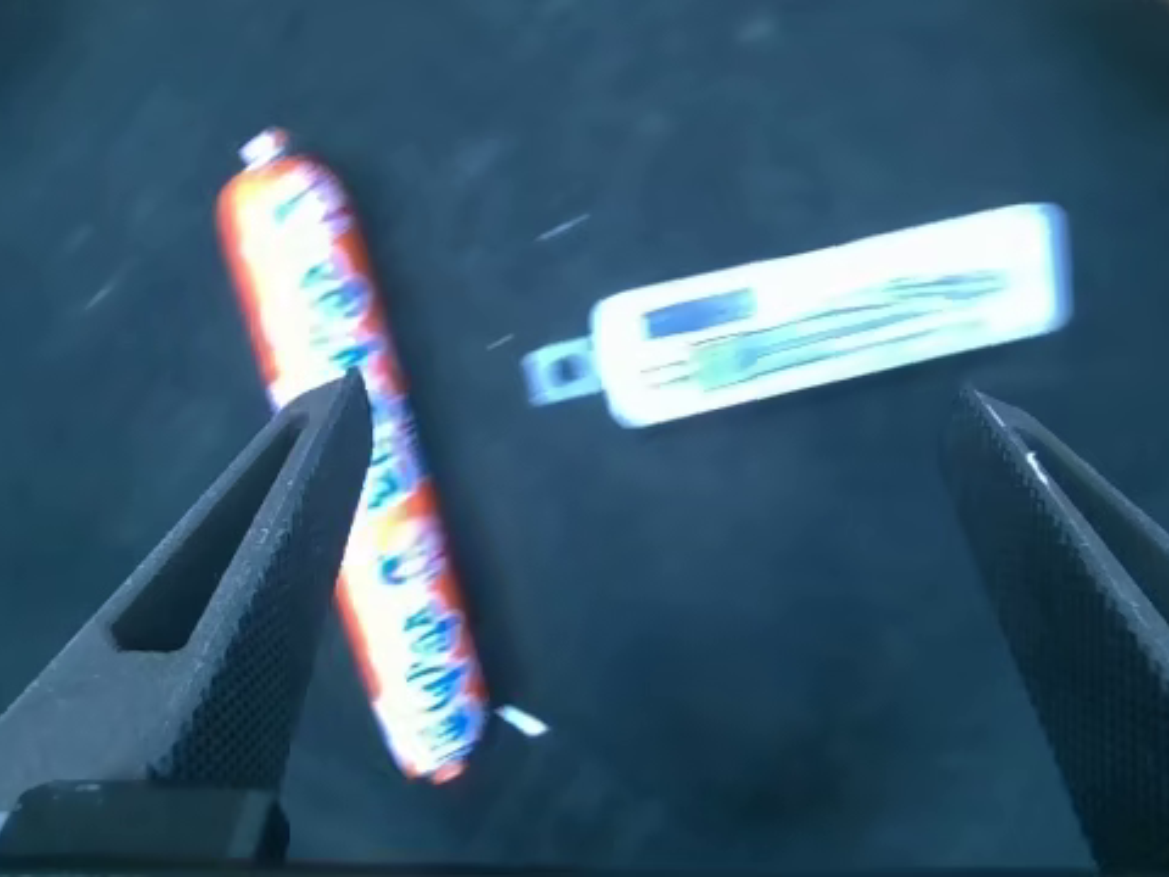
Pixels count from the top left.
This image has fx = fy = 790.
How big is the flat white packet at [821, 310] along its longest side (mm)?
141 millimetres.
Does the flat white packet at [821, 310] stretch wider than 20 millimetres? (Y/N)
Y.
how far is it the flat white packet at [821, 310] to the sausage at [398, 532]
Report lengths in mm.
128 millimetres.
How far from the camera would you say the sausage at [398, 532] is (mm)?
203 millimetres.
